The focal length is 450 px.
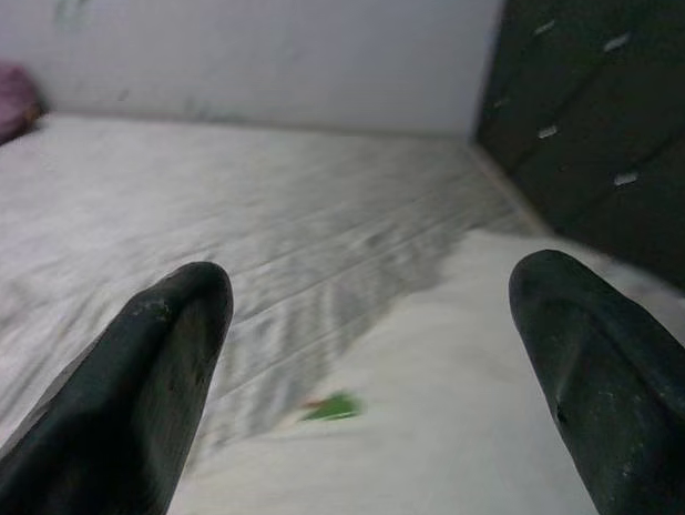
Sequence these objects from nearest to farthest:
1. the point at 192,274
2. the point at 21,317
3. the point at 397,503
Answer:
the point at 192,274, the point at 397,503, the point at 21,317

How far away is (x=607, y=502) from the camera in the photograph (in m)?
0.070

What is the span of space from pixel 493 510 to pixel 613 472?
23.0 centimetres

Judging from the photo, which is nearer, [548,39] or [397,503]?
[397,503]

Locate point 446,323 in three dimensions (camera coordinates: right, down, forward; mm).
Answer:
(93, 59, 405)

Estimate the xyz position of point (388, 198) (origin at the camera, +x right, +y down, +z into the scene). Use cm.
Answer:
(9.6, -12.3, 94.4)

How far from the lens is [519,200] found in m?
0.967

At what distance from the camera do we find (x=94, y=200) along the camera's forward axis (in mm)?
864

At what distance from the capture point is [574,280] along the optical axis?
0.082 m

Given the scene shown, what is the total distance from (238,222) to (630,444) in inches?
31.57

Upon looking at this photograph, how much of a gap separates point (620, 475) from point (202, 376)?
73 millimetres

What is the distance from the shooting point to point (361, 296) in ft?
2.209

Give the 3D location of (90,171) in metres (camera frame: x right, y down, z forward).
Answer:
(-0.534, -0.182, 0.957)

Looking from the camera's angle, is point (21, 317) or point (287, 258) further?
point (287, 258)

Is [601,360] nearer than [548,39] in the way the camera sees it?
Yes

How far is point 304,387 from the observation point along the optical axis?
52.2 centimetres

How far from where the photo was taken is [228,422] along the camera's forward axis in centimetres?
47.6

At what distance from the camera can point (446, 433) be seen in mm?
303

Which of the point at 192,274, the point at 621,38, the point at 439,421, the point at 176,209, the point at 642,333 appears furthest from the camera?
the point at 176,209

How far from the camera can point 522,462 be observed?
28.4 cm

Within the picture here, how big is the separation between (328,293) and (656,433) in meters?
0.617

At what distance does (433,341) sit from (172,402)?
1.096ft
